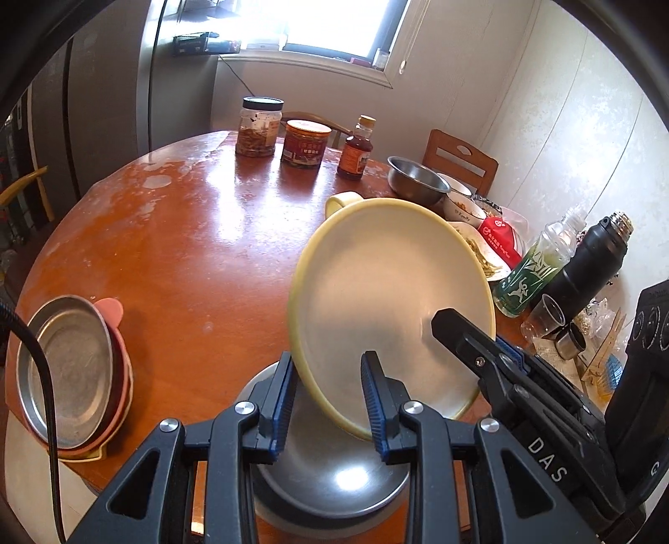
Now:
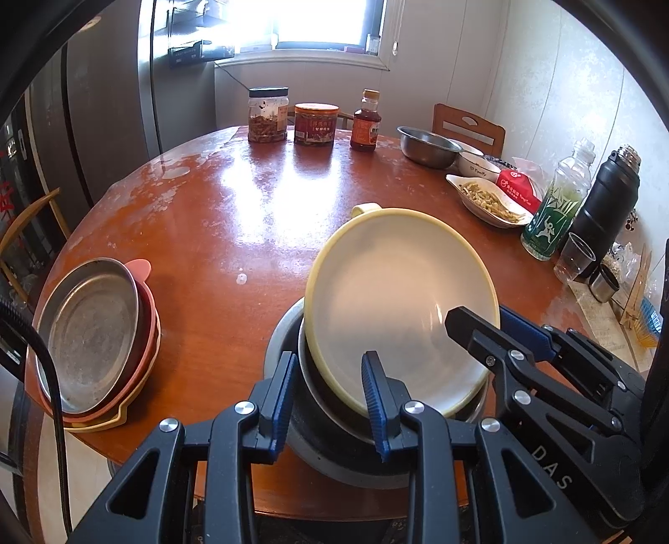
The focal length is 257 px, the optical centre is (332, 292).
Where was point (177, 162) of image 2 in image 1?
[161, 168]
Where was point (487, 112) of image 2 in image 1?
[483, 142]
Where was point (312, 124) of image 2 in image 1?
[301, 146]
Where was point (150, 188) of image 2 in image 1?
[130, 197]
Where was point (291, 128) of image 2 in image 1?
[280, 142]
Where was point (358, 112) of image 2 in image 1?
[350, 138]
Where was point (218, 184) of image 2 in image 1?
[199, 201]
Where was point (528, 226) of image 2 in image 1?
[502, 282]
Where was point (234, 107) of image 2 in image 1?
[231, 105]
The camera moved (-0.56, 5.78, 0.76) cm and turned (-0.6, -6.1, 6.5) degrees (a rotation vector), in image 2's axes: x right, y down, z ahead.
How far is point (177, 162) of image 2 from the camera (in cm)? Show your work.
Match in image 1: (161, 168)
Lens distortion: too large to triangulate
Depth by eye: about 44.1 cm
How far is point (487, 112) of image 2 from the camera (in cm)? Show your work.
Match in image 1: (483, 142)
Lens distortion: too large to triangulate
Depth by eye: about 102.2 cm
